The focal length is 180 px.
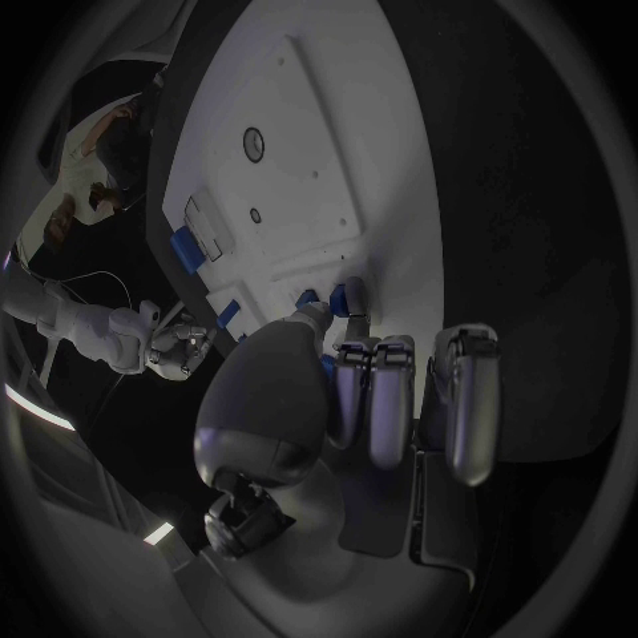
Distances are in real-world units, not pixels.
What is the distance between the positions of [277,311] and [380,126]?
7.80 inches

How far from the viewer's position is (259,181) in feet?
0.40

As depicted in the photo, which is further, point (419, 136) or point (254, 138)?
point (254, 138)

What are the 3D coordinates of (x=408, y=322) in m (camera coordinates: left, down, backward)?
(-0.073, 0.001, -0.144)

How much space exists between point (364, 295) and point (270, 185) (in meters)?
0.10

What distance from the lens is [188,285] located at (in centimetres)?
39.3

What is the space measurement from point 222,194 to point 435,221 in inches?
7.63

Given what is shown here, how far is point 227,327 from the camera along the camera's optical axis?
0.34m

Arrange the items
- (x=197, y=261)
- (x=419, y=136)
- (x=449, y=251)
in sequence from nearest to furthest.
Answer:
(x=419, y=136) → (x=449, y=251) → (x=197, y=261)

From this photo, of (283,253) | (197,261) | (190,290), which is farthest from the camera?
(190,290)

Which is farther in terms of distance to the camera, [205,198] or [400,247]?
[205,198]

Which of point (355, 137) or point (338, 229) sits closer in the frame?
point (355, 137)

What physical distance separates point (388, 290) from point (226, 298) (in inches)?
9.47

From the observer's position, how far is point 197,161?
0.466 ft

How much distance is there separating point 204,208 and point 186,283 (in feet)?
1.08

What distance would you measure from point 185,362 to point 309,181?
0.36 m

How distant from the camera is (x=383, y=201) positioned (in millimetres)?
100

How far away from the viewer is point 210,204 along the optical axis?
0.16 meters

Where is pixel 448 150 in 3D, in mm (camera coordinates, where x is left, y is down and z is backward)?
(-68, -73, -67)

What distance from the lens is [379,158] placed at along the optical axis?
85mm

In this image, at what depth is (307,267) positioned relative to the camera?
16.1 centimetres

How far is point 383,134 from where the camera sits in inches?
3.00

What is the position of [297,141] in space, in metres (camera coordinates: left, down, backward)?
(0.016, -0.089, -0.091)
